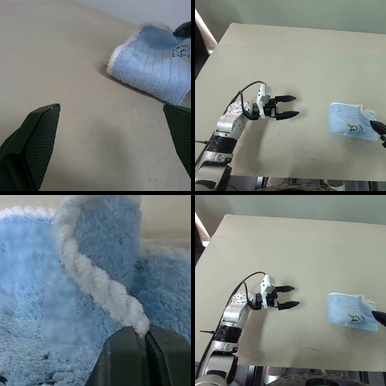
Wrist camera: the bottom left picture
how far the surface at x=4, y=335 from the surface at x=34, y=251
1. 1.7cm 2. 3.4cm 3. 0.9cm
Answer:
2.
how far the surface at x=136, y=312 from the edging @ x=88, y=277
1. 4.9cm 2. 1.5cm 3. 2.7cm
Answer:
2.
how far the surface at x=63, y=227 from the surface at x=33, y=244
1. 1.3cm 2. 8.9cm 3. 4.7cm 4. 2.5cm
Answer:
3.
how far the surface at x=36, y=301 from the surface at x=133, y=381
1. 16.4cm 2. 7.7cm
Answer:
2.
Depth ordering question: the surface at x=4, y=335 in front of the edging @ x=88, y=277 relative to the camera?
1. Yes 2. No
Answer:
2.
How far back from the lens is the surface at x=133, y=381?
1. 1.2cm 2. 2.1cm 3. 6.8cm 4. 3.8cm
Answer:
3.
